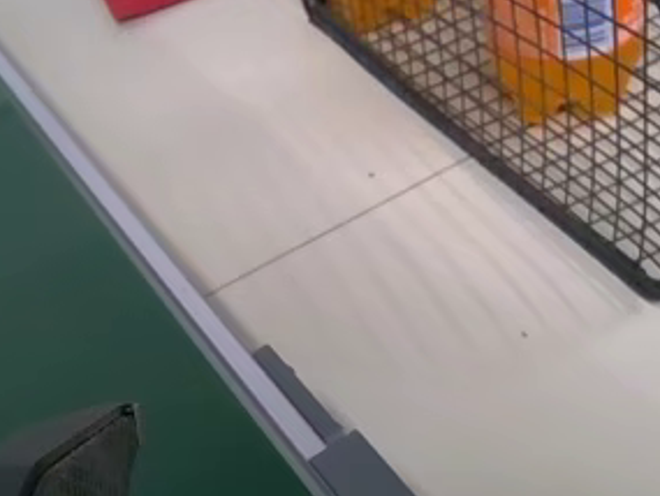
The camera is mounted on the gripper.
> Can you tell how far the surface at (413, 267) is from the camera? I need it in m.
Its depth is about 0.34 meters.
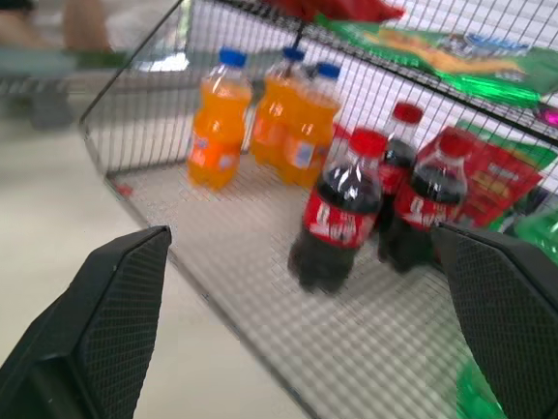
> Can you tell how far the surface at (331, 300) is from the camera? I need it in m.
Its depth is about 0.37 meters.
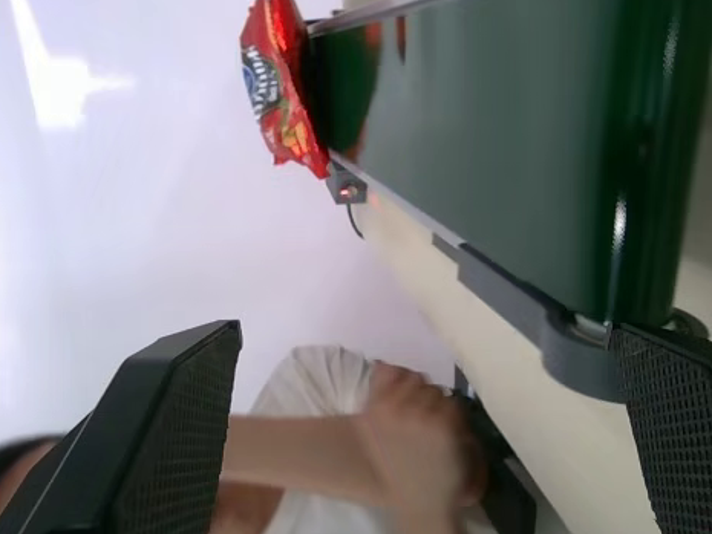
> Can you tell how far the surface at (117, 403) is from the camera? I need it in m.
Its depth is about 0.07 meters.
